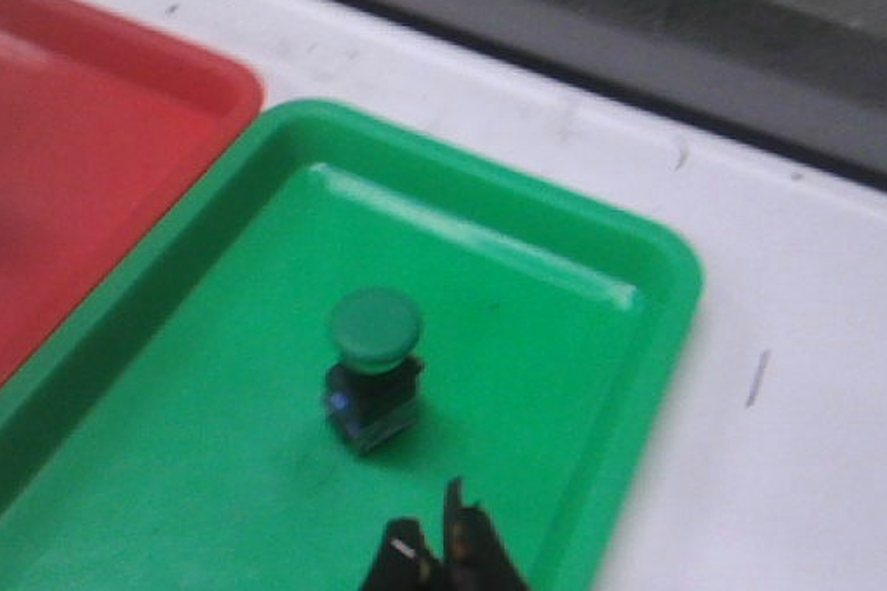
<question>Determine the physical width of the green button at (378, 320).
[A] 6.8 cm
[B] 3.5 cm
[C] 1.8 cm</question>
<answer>[B]</answer>
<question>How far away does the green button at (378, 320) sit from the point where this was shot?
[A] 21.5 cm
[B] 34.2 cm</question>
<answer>[B]</answer>
